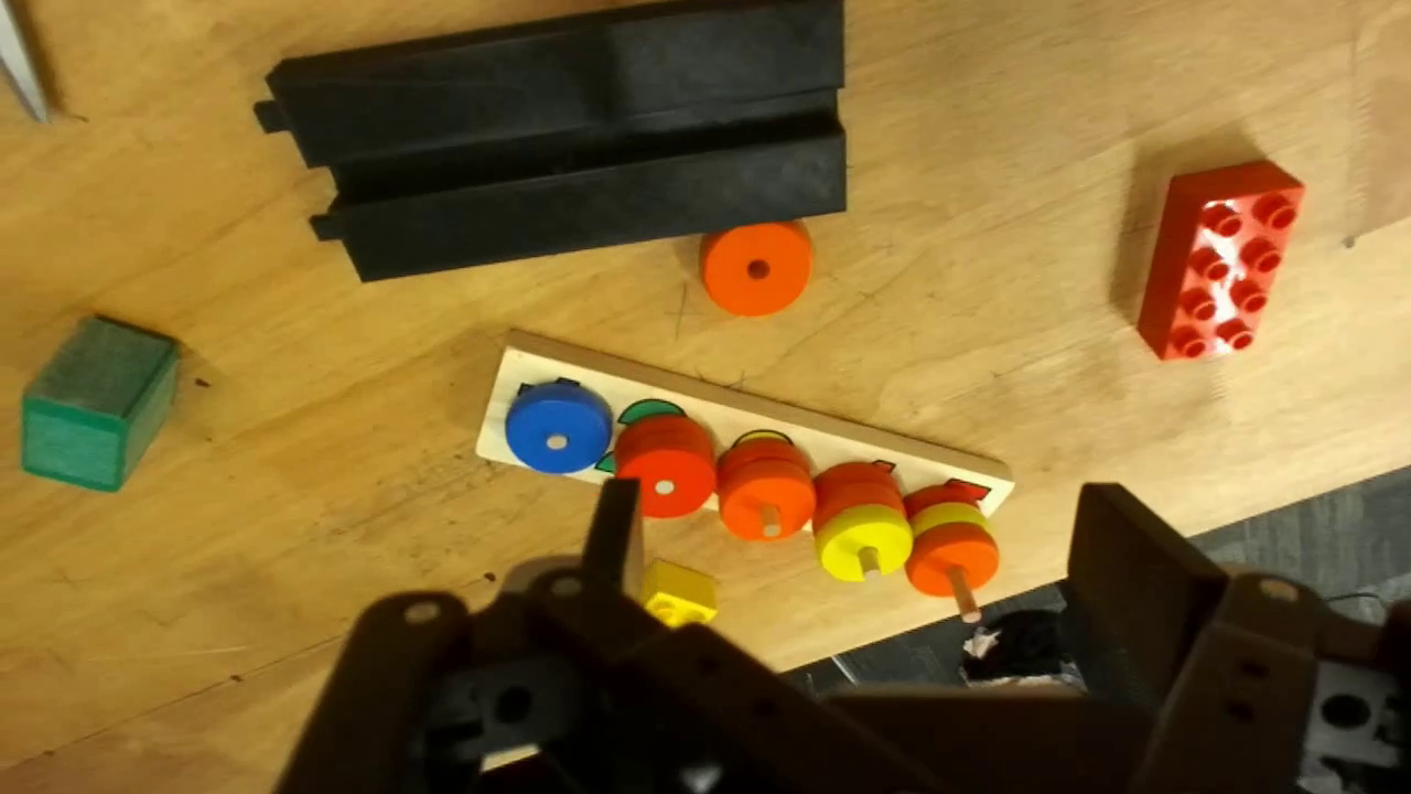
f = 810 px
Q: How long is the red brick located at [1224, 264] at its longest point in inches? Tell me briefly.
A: Looks like 2.6 in.
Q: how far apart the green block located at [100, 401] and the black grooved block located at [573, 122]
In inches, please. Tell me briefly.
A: Roughly 6.6 in in a straight line.
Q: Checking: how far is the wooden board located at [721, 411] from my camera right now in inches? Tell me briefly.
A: 11.8 in or so.
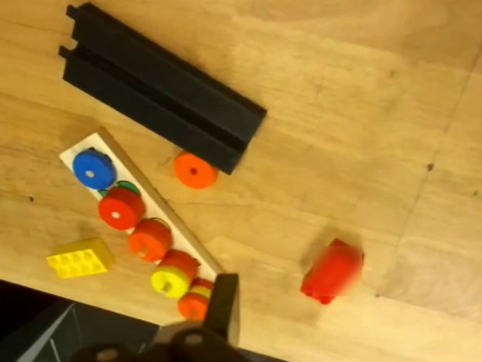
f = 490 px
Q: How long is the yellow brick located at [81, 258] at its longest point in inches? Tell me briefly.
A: Looks like 2.7 in.
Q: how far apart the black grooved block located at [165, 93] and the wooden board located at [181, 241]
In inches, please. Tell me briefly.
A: Roughly 6.1 in in a straight line.
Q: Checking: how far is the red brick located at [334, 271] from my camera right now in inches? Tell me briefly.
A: 16.9 in or so.
